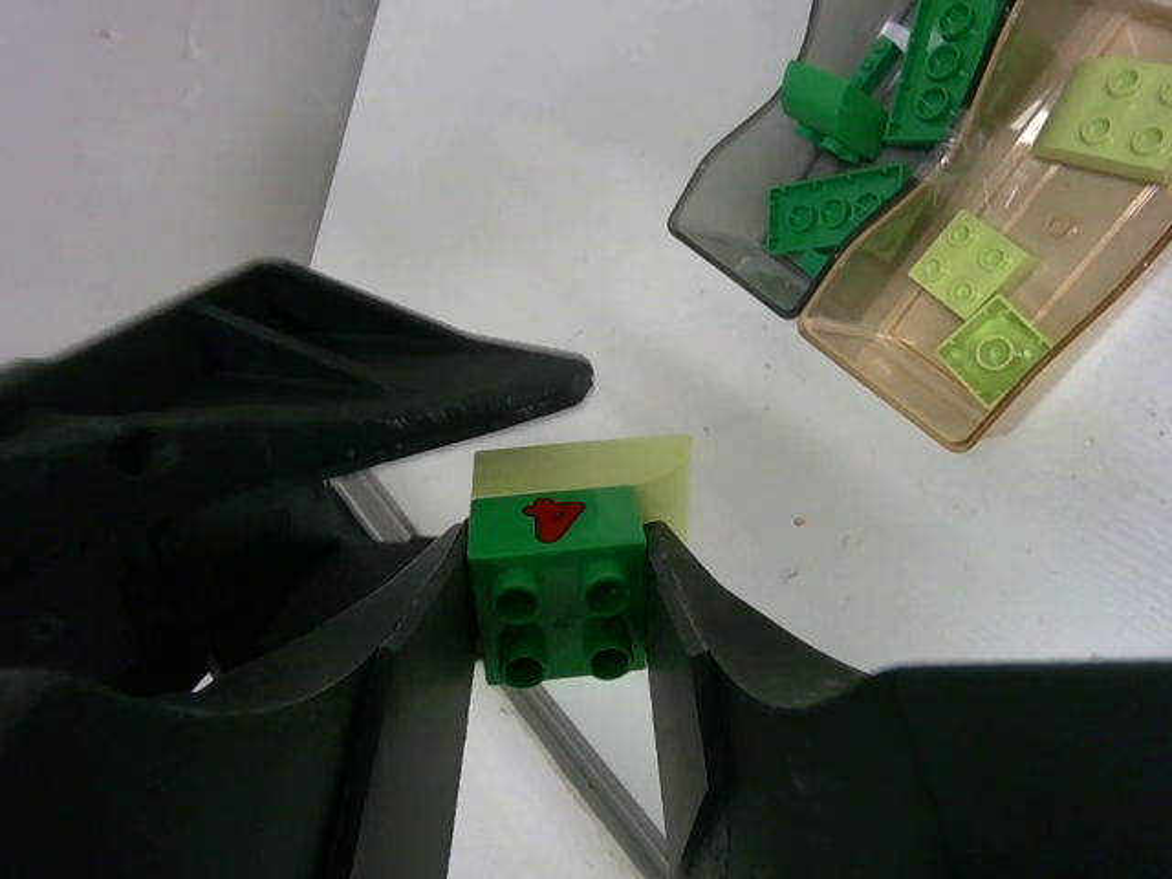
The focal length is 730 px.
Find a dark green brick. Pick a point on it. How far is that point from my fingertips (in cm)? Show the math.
Where the fingertips would meet: pixel (564, 538), depth ~ 14.9 cm
Dark green brick: pixel (559, 603), depth ~ 13.1 cm
Forward = object depth - fingertip depth = 13.1 - 14.9 = -1.8 cm
Right of the fingertips ~ 0.0 cm
Down from the fingertips ~ 0.9 cm
Straight-line distance = sqrt(forward**2 + right**2 + down**2) = sqrt((-1.8)**2 + 0.0**2 + 0.9**2) = 2.0 cm
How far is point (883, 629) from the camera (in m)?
0.33
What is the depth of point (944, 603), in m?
0.31
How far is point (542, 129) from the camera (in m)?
0.47
